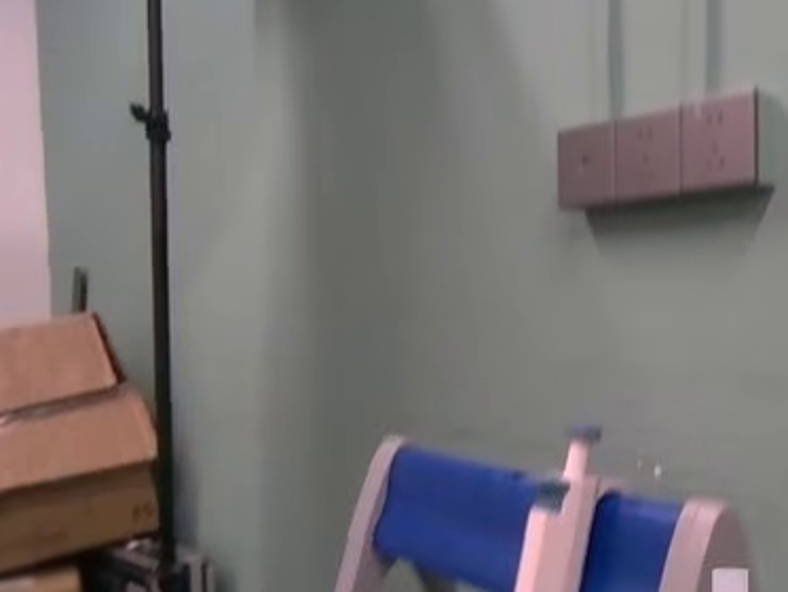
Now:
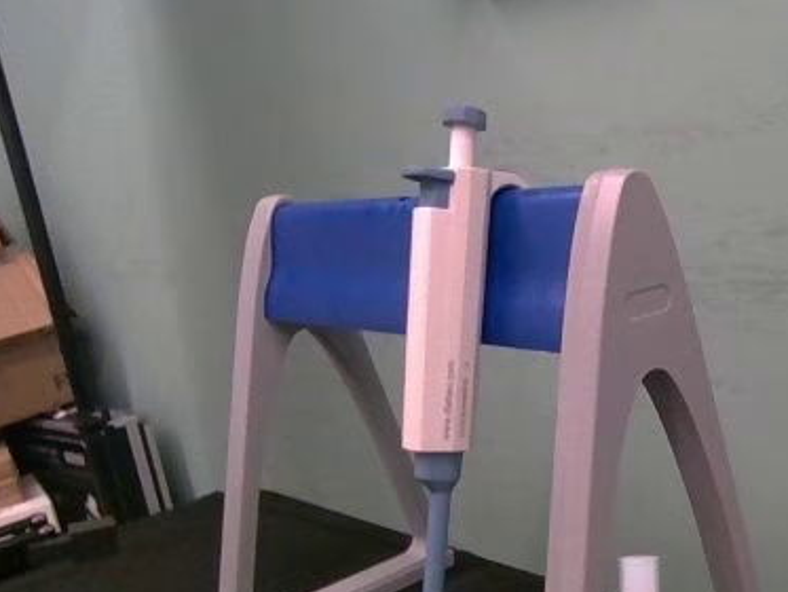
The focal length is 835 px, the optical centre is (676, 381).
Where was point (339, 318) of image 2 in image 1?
[439, 562]
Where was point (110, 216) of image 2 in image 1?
[217, 368]
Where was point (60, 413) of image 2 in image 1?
[132, 543]
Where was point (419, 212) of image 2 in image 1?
[535, 514]
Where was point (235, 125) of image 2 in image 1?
[347, 309]
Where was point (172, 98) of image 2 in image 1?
[295, 276]
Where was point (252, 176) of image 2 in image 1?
[353, 354]
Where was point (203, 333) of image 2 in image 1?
[281, 486]
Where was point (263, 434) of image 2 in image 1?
out of view
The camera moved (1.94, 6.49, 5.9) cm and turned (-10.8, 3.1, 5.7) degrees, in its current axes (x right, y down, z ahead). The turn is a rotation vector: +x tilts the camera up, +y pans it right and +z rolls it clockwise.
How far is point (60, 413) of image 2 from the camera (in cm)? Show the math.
In image 1: (132, 543)
Lens distortion: too large to triangulate
Estimated depth ≈ 156.0 cm
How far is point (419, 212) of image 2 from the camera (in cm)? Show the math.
In image 1: (535, 514)
Lens distortion: small
Without the rotation = (535, 514) rotated by (10.8, -3.1, -5.7) degrees = (496, 372)
Disparity in y = 372 - 212 = 160 px
Pixels from centre = 372 - 381 = -9 px
Depth = (focal length * move down - pixels from centre * move ahead) / disparity = (835 * 6.49 - (-9) * 5.9) / 160 = (5419.15 - (-53.1)) / 160 = 5472.25 / 160 = 34.2 cm
